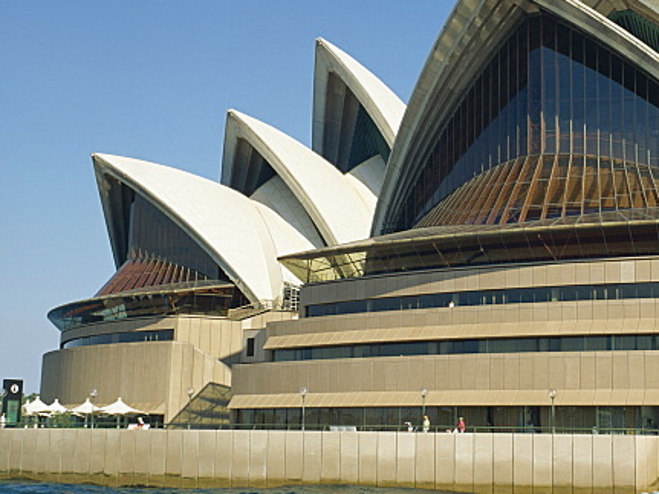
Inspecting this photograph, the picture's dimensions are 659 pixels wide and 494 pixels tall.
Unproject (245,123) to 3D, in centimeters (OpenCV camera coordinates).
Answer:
(-547, -818, 7523)

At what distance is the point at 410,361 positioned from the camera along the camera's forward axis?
48.8 meters

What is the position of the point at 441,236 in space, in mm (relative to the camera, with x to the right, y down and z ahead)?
(5049, -488, 50751)

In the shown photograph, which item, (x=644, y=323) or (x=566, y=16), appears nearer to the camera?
(x=644, y=323)

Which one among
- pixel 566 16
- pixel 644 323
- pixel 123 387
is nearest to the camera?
pixel 644 323

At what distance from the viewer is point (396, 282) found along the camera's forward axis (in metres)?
51.8

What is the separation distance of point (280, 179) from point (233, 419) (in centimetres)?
2613

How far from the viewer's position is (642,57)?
52843 mm

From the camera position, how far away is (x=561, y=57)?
5731cm

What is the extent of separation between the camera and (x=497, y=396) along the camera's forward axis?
45865 millimetres

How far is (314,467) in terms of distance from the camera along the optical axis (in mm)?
42618

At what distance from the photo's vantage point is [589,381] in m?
44.0

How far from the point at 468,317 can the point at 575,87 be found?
15.5 metres

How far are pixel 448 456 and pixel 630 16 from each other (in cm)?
2832

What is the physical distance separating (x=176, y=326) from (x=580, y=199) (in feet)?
87.2

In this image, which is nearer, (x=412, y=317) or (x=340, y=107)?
(x=412, y=317)

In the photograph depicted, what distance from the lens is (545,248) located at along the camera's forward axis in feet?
162

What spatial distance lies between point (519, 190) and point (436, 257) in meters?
5.16

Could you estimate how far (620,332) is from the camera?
1745 inches

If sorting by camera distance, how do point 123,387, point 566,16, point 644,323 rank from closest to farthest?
1. point 644,323
2. point 566,16
3. point 123,387

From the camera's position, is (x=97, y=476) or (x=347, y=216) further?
(x=347, y=216)

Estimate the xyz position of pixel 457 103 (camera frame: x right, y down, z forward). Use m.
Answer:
(7.17, -8.02, 62.54)

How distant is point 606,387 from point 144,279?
37.2m
